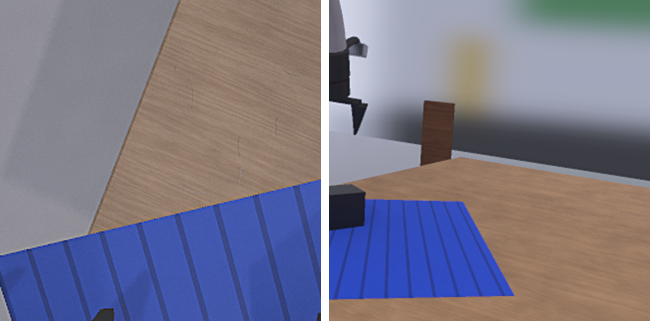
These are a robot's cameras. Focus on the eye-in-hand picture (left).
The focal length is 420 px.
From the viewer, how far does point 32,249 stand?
11.16 inches

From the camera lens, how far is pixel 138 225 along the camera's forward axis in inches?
10.59

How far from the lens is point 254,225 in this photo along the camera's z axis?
0.257 meters

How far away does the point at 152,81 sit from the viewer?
251 mm

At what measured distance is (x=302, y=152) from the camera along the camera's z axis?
0.245 m

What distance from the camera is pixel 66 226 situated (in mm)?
1000

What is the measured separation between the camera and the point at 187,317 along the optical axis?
27.6cm

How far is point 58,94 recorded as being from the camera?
0.943 meters

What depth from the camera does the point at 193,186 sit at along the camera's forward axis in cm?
25.9
